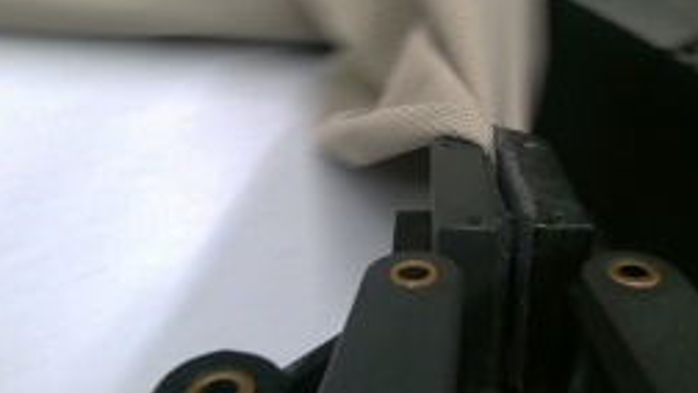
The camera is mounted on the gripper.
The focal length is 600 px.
The camera depth at the spot at <225, 289> is 14.3 cm.
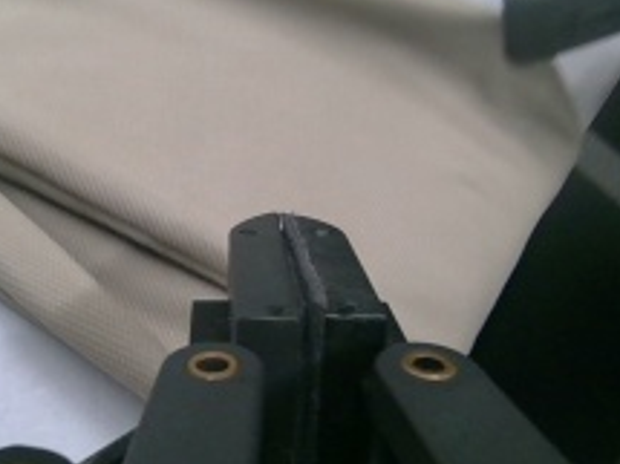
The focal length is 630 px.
The camera depth at the spot at <425, 361> is 7.7 cm.
